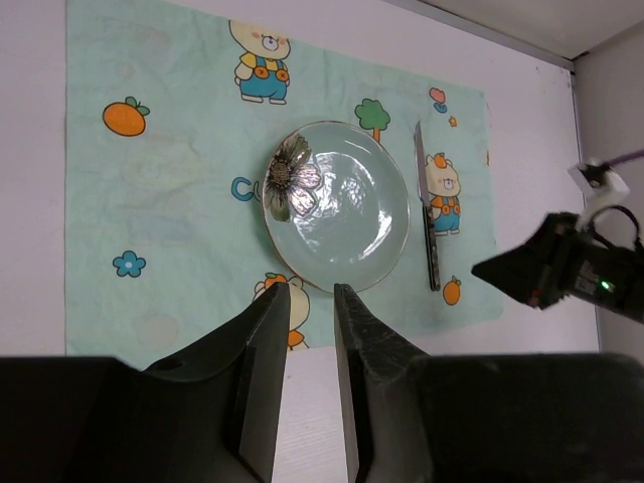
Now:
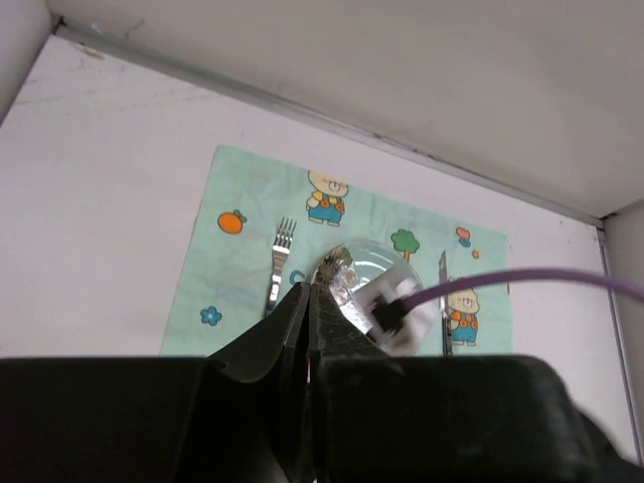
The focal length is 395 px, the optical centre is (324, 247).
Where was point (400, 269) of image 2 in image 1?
[373, 155]
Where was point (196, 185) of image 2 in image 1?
[48, 60]
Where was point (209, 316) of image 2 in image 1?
[128, 265]
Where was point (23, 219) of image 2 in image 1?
out of view
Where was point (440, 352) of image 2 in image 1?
[423, 249]
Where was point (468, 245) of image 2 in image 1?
[444, 110]
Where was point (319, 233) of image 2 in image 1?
[260, 118]
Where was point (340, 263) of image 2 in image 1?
[296, 158]
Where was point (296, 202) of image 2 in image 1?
[219, 74]
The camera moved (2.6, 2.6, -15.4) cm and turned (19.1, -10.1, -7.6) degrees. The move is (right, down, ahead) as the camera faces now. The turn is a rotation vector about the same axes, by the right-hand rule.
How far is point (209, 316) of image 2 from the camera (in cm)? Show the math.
Match in image 1: (128, 265)
Lens distortion: small
With the camera's turn undone = (128, 265) rotated by (-19.1, 10.1, 7.6) degrees = (191, 375)
Disparity in y = 375 - 316 = 59 px
Pixels from centre = 375 - 247 = 128 px
Depth = (focal length * move down - pixels from centre * move ahead) / disparity = (395 * 2.6 - 128 * (-15.4)) / 59 = (1027 - (-1971.2)) / 59 = 2998.2 / 59 = 50.8 cm
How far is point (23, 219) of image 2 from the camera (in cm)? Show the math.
Match in image 1: out of view, so can't triangulate
Depth by eye ~ 47.0 cm
